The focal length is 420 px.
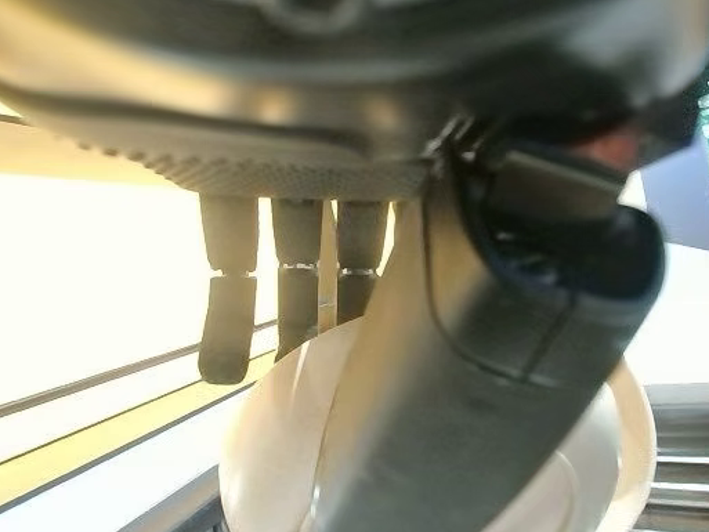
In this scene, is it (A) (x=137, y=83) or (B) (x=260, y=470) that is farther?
(B) (x=260, y=470)

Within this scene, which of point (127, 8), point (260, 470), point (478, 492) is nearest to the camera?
point (127, 8)

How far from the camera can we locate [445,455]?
0.068 m

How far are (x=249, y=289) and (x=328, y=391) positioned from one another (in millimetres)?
46

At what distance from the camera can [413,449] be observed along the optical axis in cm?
7.0

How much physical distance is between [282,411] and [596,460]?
0.082 m

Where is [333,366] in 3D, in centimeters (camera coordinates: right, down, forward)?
(-0.5, 2.5, 9.9)

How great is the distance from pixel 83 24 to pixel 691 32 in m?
0.068

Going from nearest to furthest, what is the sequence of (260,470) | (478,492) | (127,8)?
(127,8) < (478,492) < (260,470)

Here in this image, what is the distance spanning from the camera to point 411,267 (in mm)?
64

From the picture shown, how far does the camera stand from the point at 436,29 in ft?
0.161

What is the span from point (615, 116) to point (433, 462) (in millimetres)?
58

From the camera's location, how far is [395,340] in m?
0.067

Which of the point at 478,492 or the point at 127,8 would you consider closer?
the point at 127,8

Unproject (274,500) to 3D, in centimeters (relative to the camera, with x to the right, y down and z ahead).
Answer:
(-2.0, 5.9, 10.0)

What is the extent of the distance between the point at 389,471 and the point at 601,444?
0.065 m

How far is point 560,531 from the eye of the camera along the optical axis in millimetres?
106

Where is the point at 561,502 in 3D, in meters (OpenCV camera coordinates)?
(0.054, 0.062, 0.105)

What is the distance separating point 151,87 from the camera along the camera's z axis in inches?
2.06

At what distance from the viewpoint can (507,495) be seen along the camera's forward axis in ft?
0.242

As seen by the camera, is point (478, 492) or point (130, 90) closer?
point (130, 90)

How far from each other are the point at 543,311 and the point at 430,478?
3.9 centimetres

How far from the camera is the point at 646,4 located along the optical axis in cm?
4.9
